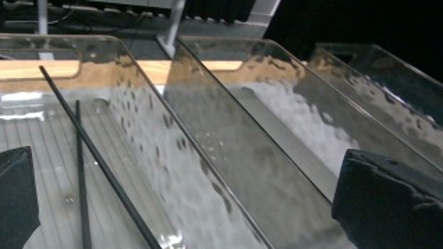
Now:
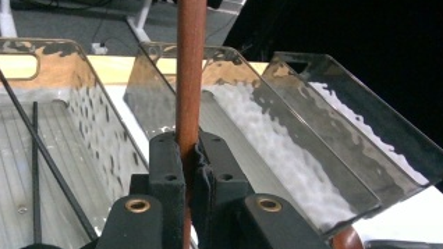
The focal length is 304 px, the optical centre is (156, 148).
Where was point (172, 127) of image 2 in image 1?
[216, 117]
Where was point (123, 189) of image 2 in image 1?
[170, 177]
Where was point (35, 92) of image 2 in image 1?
[77, 92]
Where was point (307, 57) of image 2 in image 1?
[352, 49]
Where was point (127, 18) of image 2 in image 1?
[157, 37]
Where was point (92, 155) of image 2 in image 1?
[135, 148]
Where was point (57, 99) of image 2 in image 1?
[98, 98]
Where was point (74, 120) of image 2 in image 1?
[116, 117]
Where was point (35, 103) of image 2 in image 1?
[78, 102]
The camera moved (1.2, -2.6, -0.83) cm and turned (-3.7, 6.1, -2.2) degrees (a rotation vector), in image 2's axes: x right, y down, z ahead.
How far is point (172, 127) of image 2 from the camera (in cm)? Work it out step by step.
In image 1: (216, 117)
Lens distortion: small
Without the rotation = (216, 117) rotated by (3.7, -6.1, 2.2) degrees = (185, 99)
Shift in y = 99 - 127 = -28 px
Pixels from centre = 99 - 148 = -49 px
Depth = (focal length × move down - pixels from centre × move ahead) / shift = (304 × (-2.6) - (-49) × (-0.83)) / (-28) = (-790.4 - 40.67) / (-28) = -831.07 / (-28) = 29.7 cm
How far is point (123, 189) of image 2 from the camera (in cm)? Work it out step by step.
In image 1: (170, 177)
Lens distortion: small
Without the rotation = (170, 177) rotated by (3.7, -6.1, 2.2) degrees = (137, 157)
Shift in y = 157 - 189 = -32 px
Pixels from centre = 157 - 148 = 9 px
Depth = (focal length × move down - pixels from centre × move ahead) / shift = (304 × (-2.6) - 9 × (-0.83)) / (-32) = (-790.4 - (-7.47)) / (-32) = -782.93 / (-32) = 24.5 cm
